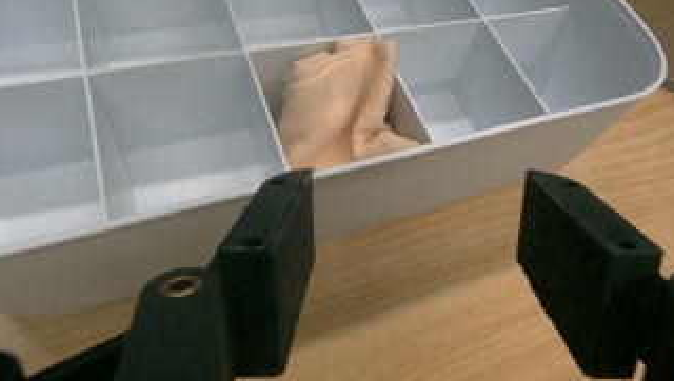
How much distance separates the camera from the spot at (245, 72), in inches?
8 inches.
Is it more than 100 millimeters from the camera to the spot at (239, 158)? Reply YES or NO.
YES.
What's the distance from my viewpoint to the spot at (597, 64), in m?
0.23 meters.
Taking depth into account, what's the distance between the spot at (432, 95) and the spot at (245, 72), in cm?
12 centimeters.
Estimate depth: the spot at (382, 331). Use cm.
20 centimeters.
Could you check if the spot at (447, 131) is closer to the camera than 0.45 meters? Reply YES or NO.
YES.
